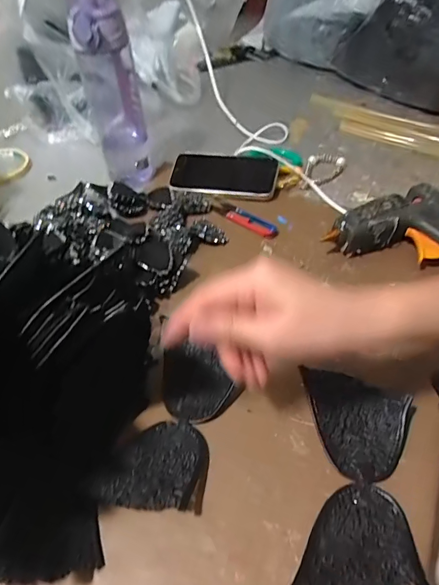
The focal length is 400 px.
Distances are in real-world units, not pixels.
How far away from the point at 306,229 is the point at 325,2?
1.630 feet

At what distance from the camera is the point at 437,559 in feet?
1.15

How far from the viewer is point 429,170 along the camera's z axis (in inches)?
26.46

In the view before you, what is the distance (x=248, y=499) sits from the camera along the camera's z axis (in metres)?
0.31

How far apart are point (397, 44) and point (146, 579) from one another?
0.90 m

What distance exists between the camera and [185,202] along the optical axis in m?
0.61

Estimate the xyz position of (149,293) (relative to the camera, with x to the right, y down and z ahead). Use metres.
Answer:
(-0.079, 0.010, 0.480)

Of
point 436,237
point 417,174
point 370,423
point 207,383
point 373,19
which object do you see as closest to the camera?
point 370,423

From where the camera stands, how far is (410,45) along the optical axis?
782 millimetres

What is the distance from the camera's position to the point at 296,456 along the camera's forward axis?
0.34 metres

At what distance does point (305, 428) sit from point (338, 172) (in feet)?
1.44

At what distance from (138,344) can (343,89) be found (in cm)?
73.7

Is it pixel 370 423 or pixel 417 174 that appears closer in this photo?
pixel 370 423

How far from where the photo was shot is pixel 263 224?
1.914 feet

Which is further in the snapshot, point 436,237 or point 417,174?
point 417,174

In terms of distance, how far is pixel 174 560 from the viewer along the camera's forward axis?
28.4 centimetres

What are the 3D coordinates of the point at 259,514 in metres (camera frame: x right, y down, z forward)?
(0.033, 0.188, 0.303)

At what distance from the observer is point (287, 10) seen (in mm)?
932

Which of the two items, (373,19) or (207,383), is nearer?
(207,383)

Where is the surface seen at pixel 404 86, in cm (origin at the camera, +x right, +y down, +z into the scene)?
(32.9, -34.1, 80.7)

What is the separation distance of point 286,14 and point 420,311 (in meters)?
0.84

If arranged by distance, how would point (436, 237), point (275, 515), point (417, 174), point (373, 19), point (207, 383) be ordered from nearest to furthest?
1. point (275, 515)
2. point (207, 383)
3. point (436, 237)
4. point (417, 174)
5. point (373, 19)

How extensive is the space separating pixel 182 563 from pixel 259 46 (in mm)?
1056
